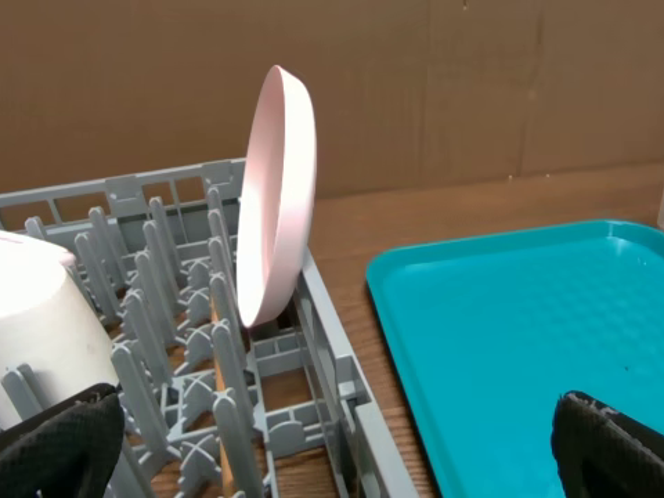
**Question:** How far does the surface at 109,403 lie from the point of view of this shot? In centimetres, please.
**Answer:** 9.1 cm.

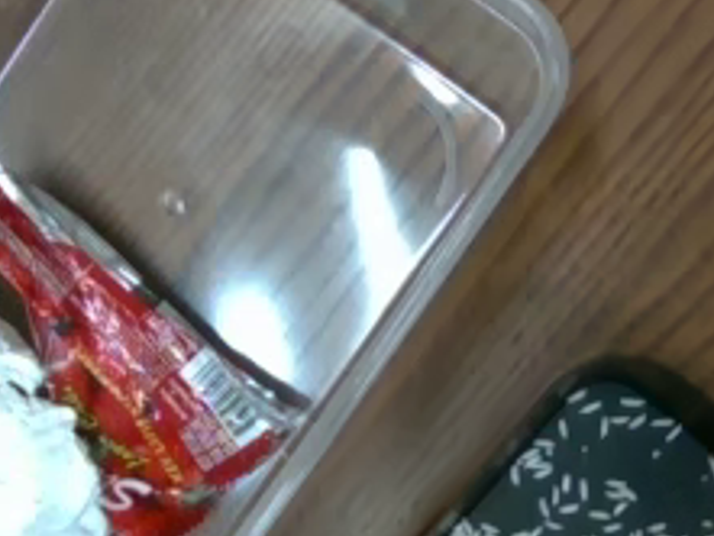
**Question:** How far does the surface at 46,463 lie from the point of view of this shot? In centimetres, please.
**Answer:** 32.6 cm.

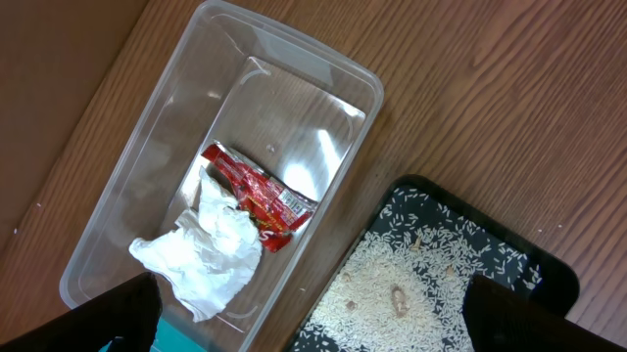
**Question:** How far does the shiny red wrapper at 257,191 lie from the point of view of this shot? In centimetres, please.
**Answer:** 34.2 cm.

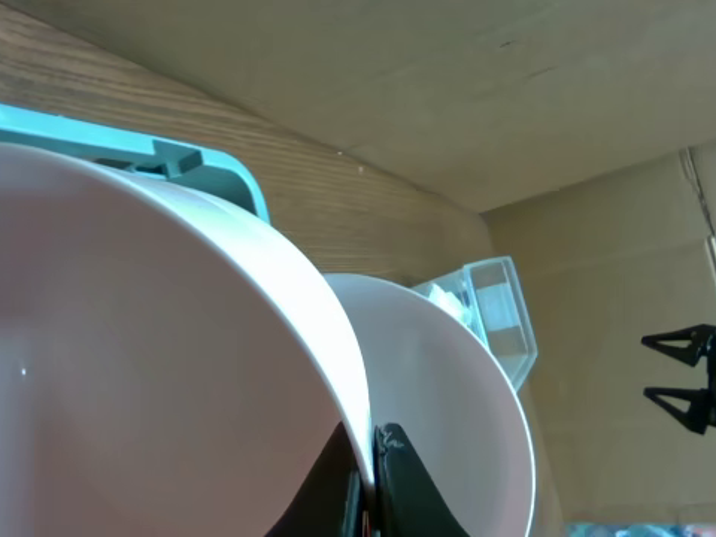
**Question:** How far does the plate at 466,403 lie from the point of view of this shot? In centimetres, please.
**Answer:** 22.5 cm.

